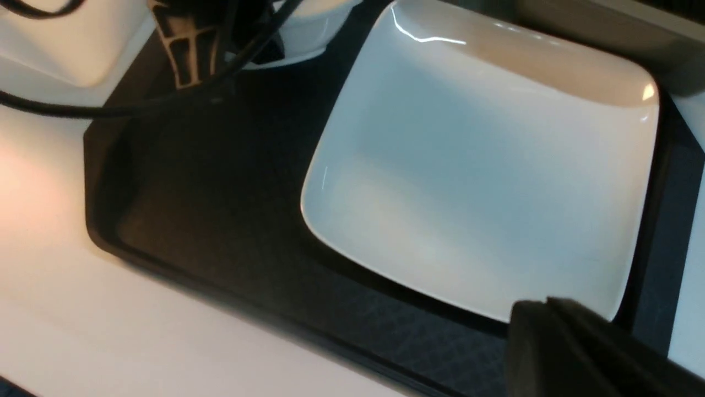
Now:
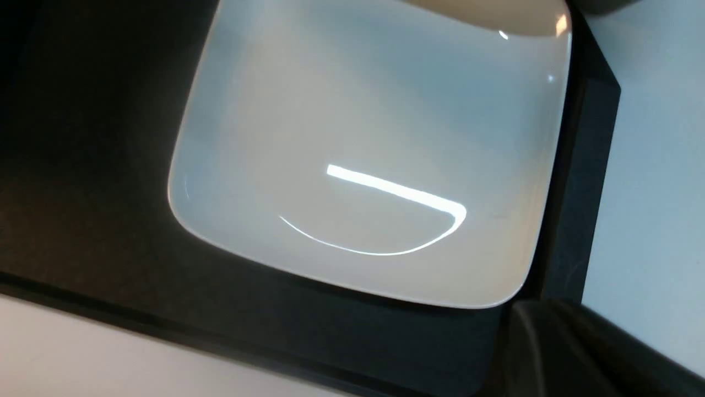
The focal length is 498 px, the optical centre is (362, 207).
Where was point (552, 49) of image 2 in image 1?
[640, 118]
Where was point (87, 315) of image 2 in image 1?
[216, 298]
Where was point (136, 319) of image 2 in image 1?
[257, 307]
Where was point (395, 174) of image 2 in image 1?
[494, 208]
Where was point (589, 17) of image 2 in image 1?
[676, 98]
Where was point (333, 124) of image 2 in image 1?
[441, 161]
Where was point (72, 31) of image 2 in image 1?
[236, 71]
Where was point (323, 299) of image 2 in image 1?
[422, 310]
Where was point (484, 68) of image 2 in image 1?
[578, 127]
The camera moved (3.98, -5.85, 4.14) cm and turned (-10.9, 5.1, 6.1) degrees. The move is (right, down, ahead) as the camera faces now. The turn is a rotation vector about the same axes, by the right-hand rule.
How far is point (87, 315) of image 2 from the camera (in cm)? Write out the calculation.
In image 1: (216, 298)
Lens distortion: small
Without the rotation = (216, 298) rotated by (10.9, -5.1, -6.1) degrees = (176, 221)
Disparity in y = 221 - 315 = -94 px
Pixels from centre = 221 - 207 = 14 px
Depth = (focal length × move down - pixels from centre × move ahead) / disparity = (498 × (-5.85) - 14 × 4.14) / (-94) = (-2913.3 - 57.96) / (-94) = -2971.26 / (-94) = 31.6 cm
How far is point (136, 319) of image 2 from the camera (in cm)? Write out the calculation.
In image 1: (257, 307)
Lens distortion: small
Without the rotation = (257, 307) rotated by (10.9, -5.1, -6.1) degrees = (219, 225)
Disparity in y = 225 - 319 = -94 px
Pixels from centre = 225 - 207 = 18 px
Depth = (focal length × move down - pixels from centre × move ahead) / disparity = (498 × (-5.85) - 18 × 4.14) / (-94) = (-2913.3 - 74.52) / (-94) = -2987.82 / (-94) = 31.8 cm
